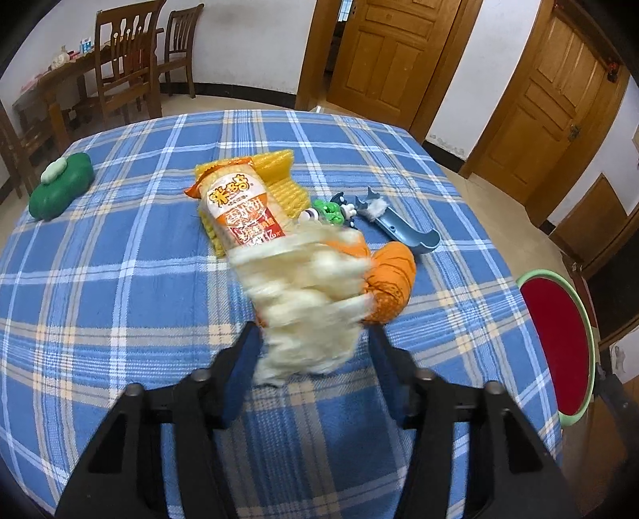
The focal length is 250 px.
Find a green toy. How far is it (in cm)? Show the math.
Position in the image: (329, 209)
Endpoints: (317, 199), (344, 222)
Apparent size = √((344 − 317)² + (222 − 199)²) = 35 px
True size ≈ 2.5 cm
Depth = focal length × true size ÷ apparent size = 250 × 2.5 ÷ 35 = 17.9 cm
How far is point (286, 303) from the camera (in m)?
0.096
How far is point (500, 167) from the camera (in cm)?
150.1
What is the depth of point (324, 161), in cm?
23.1
